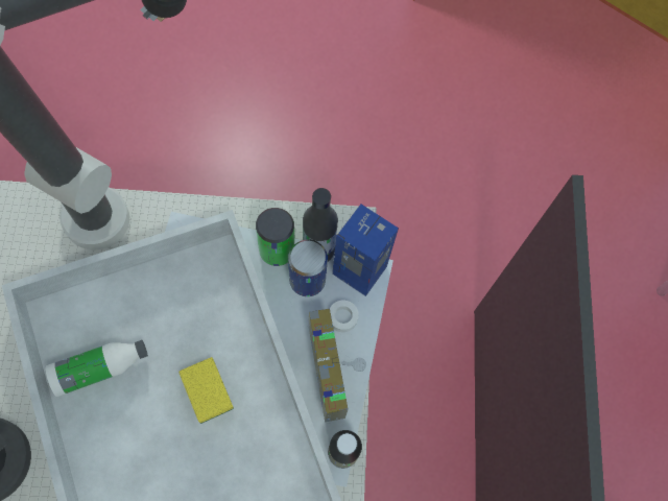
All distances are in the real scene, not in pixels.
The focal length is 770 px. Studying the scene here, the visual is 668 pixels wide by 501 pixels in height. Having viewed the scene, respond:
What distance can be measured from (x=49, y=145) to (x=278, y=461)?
2.020 feet

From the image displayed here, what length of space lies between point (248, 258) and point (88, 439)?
0.40 meters

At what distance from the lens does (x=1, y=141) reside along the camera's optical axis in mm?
2220

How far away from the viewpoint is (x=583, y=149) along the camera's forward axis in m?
2.29

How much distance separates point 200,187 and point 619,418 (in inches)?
50.97

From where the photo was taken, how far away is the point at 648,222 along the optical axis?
2210mm

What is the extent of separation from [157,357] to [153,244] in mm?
195

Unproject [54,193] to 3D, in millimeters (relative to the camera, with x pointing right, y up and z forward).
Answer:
(-439, 89, 1241)

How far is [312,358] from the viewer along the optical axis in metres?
1.37

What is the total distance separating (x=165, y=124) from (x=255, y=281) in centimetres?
107.4

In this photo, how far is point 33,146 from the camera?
43.05 inches

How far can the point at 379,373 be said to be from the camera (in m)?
2.02

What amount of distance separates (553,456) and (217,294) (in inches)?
25.75

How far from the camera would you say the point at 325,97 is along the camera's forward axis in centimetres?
231.6

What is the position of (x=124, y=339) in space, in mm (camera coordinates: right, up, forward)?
(-363, -155, 1363)

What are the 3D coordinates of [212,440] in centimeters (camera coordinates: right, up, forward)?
(-20.3, -31.9, 130.6)

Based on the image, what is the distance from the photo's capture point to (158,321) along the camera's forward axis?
1376mm

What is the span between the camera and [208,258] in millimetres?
1423
